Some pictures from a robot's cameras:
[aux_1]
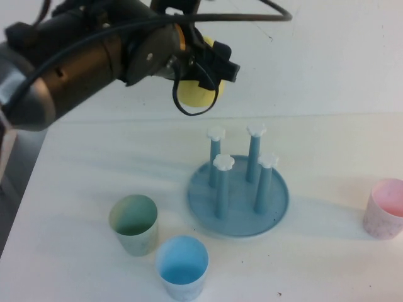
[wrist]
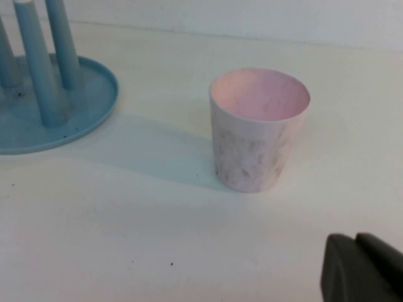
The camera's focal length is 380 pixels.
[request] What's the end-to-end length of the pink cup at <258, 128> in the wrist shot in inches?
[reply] about 4.2 inches
